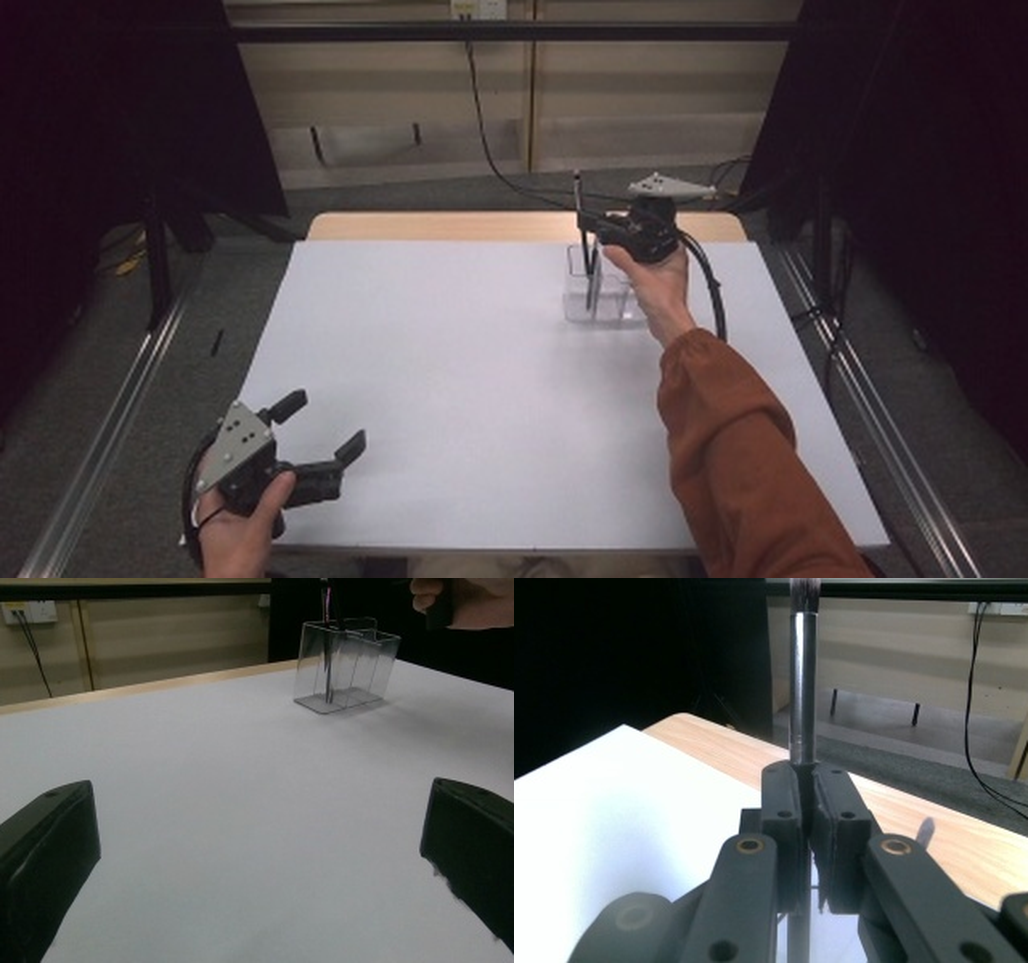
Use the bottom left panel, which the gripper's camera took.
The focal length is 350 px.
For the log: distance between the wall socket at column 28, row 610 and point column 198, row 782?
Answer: around 130.3 centimetres
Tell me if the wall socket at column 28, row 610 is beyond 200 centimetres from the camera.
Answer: nope
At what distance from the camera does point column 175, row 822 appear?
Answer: around 25.4 centimetres
